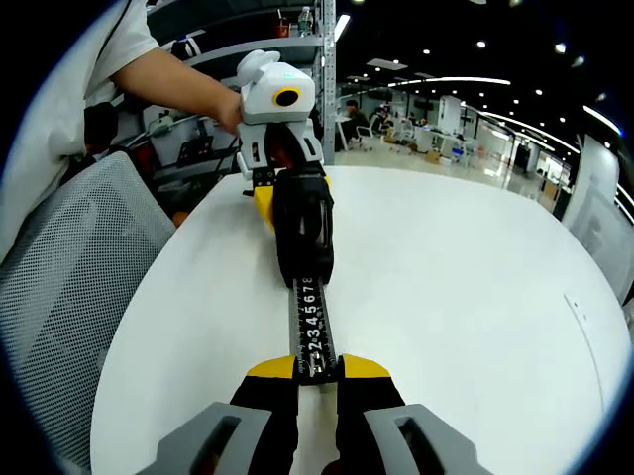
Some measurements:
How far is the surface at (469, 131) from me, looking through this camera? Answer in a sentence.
From where the picture was taken, the surface at (469, 131) is about 366.3 cm away.
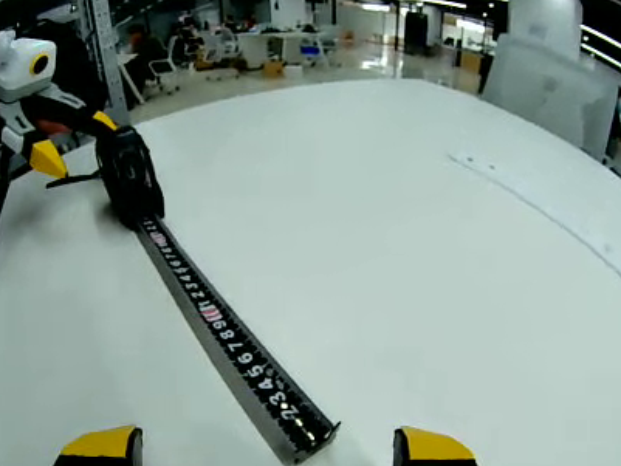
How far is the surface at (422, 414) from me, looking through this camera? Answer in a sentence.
From where the picture was taken, the surface at (422, 414) is about 14.6 cm away.
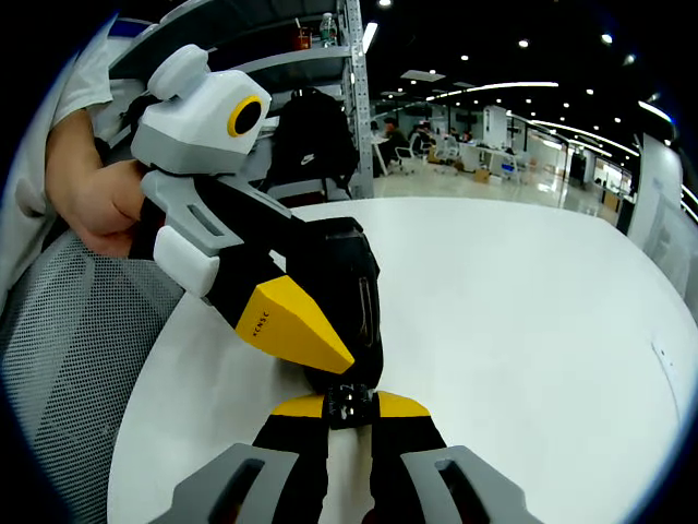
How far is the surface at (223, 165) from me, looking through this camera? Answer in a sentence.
From where the picture was taken, the surface at (223, 165) is about 10.9 cm away.
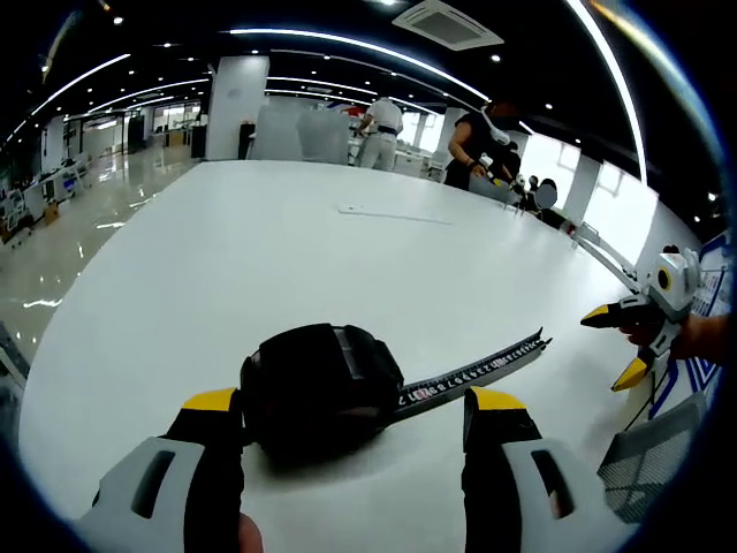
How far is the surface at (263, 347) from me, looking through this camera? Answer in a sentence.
From where the picture was taken, the surface at (263, 347) is about 10.2 cm away.
